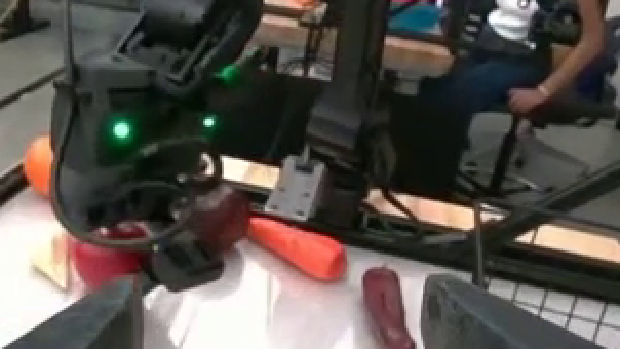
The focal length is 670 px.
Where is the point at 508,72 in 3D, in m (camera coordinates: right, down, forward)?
(0.607, -0.315, 2.184)

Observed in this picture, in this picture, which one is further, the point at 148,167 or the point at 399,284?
the point at 399,284

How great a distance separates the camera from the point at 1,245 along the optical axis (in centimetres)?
62.0

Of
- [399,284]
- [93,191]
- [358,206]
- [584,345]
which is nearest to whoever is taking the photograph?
[584,345]

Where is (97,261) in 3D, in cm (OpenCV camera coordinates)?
(-18.2, 7.5, 54.9)

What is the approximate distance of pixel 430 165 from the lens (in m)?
2.088

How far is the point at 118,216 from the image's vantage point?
49.7cm

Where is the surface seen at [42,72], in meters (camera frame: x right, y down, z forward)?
(-1.618, -0.614, 3.849)

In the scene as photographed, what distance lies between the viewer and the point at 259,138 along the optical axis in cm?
199.6

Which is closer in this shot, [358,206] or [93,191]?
[93,191]

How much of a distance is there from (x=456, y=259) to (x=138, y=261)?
36.7cm

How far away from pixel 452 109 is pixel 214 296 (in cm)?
156.4

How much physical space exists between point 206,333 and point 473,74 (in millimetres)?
1769

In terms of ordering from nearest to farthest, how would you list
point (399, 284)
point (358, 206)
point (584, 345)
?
point (584, 345) → point (399, 284) → point (358, 206)

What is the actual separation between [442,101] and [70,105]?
69.87 inches

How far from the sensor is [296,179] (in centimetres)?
85.2

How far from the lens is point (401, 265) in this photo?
740mm

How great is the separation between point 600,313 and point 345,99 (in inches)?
13.64

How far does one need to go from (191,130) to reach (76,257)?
0.167 m

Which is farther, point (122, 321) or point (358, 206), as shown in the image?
point (358, 206)

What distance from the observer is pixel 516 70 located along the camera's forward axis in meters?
2.188

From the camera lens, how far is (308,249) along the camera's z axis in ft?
2.223

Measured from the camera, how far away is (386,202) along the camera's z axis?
85.7 cm
